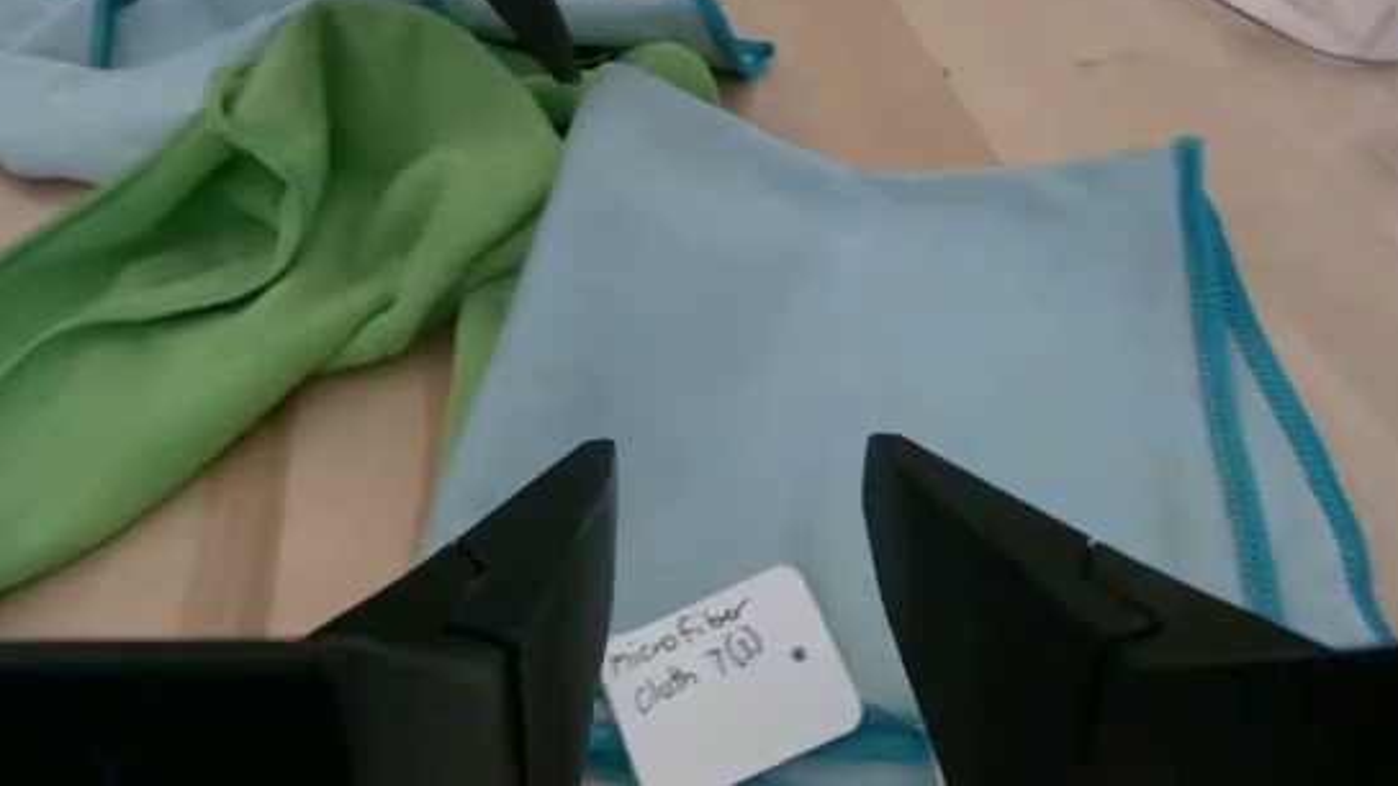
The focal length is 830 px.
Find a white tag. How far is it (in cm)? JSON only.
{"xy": [725, 663], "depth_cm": 18.1}
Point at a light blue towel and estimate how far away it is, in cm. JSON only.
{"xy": [862, 324], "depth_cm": 24.1}
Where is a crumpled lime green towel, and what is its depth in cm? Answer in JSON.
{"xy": [271, 247], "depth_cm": 25.3}
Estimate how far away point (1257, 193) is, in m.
0.260
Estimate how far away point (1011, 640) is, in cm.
7.0
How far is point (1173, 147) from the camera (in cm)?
27.6
